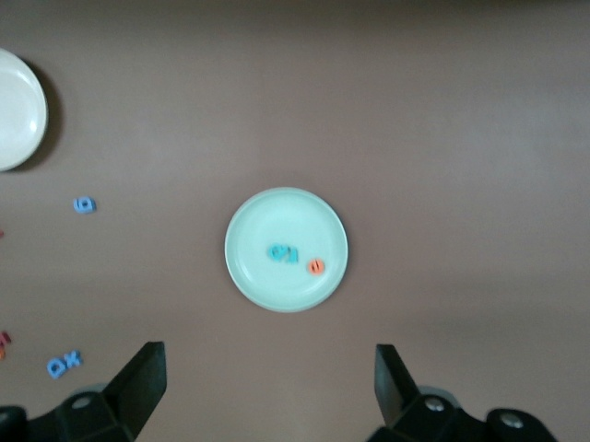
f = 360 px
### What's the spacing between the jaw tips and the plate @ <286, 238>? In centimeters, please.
43.1

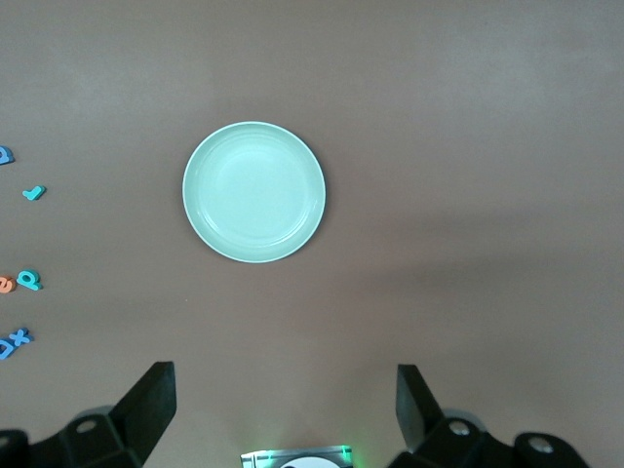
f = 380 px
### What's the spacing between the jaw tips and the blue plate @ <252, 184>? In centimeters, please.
41.0

